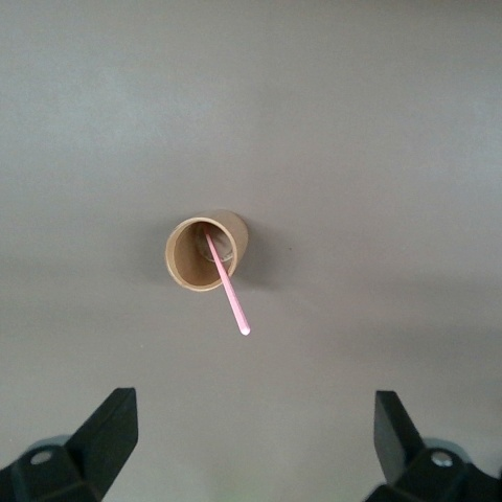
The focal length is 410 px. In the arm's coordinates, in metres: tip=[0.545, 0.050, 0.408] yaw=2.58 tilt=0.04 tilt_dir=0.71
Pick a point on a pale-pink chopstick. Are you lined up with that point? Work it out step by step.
Pale-pink chopstick: pixel (232, 297)
Going straight down, the gripper lands at: (280, 250)
Gap right in the picture ≈ -0.046 m
Gap up in the picture ≈ -0.026 m
Picture right, in the arm's axes = (cos(yaw), sin(yaw)) = (cos(2.58), sin(2.58)) = (-0.846, 0.533)
Picture up, in the arm's axes = (-sin(yaw), cos(yaw)) = (-0.533, -0.846)
Move = gap right · picture right + gap up · picture up = -0.046 · (-0.846, 0.533) + (-0.026) · (-0.533, -0.846) = (0.053, -0.003) m
Target = tip + move = (0.545, 0.050) + (0.053, -0.003) = (0.598, 0.047) m
Distance to move = √(0.053² + (-0.003)²) = 0.053 m
Lined up (within 0.02 m)? 0.053 ≥ 0.02, so no
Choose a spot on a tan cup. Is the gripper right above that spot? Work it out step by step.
Tan cup: pixel (190, 261)
Going straight down, the gripper lands at: (280, 250)
Gap right in the picture ≈ -0.107 m
Gap up in the picture ≈ -0.002 m
Picture right, in the arm's axes = (cos(yaw), sin(yaw)) = (cos(2.58), sin(2.58)) = (-0.846, 0.533)
Picture up, in the arm's axes = (-sin(yaw), cos(yaw)) = (-0.533, -0.846)
Move = gap right · picture right + gap up · picture up = -0.107 · (-0.846, 0.533) + (-0.002) · (-0.533, -0.846) = (0.092, -0.055) m
Target = tip + move = (0.545, 0.050) + (0.092, -0.055) = (0.637, -0.005) m
Distance to move = √(0.092² + (-0.055)²) = 0.107 m
Lined up (within 0.02 m)? 0.107 ≥ 0.02, so no
